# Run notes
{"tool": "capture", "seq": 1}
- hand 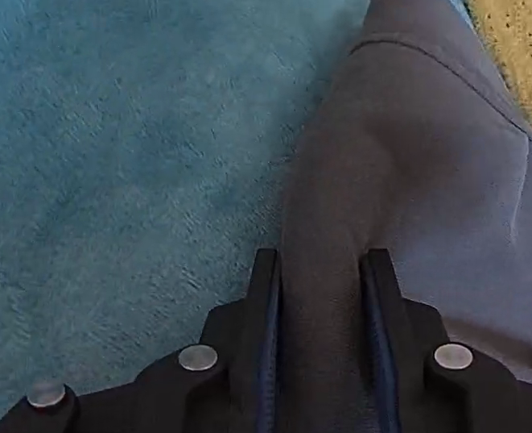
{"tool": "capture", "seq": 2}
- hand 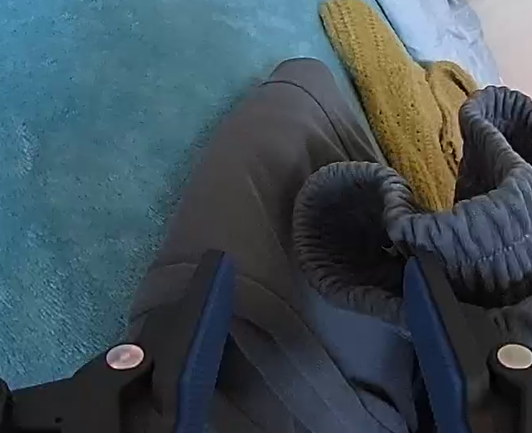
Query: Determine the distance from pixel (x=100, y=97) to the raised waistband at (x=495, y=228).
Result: Pixel (x=100, y=97) and the raised waistband at (x=495, y=228) sit about 14.2 cm from each other.
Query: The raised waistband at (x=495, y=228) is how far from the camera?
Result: From the lens, the raised waistband at (x=495, y=228) is about 11.7 cm away.
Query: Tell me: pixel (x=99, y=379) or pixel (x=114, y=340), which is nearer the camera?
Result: In this photo, of pixel (x=99, y=379) and pixel (x=114, y=340), the one closer to the camera is pixel (x=99, y=379).
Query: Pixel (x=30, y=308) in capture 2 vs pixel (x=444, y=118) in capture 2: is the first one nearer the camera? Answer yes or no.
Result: Yes
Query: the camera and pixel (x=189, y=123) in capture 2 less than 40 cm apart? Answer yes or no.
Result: Yes
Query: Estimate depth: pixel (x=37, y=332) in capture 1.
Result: Relative to the camera, pixel (x=37, y=332) in capture 1 sits at a depth of 9.3 cm.
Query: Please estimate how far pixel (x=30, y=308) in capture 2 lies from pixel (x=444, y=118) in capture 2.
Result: Pixel (x=444, y=118) in capture 2 lies at a distance from pixel (x=30, y=308) in capture 2 of about 44.3 cm.
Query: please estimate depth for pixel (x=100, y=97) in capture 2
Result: In camera coordinates, pixel (x=100, y=97) in capture 2 has a depth of 17.4 cm.
